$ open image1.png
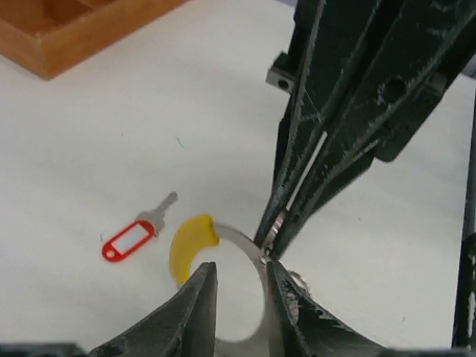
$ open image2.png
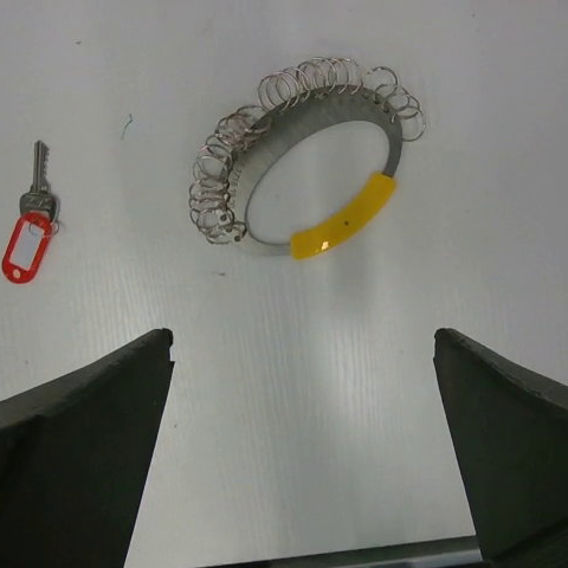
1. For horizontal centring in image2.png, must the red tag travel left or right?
right
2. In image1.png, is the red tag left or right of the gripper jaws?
left
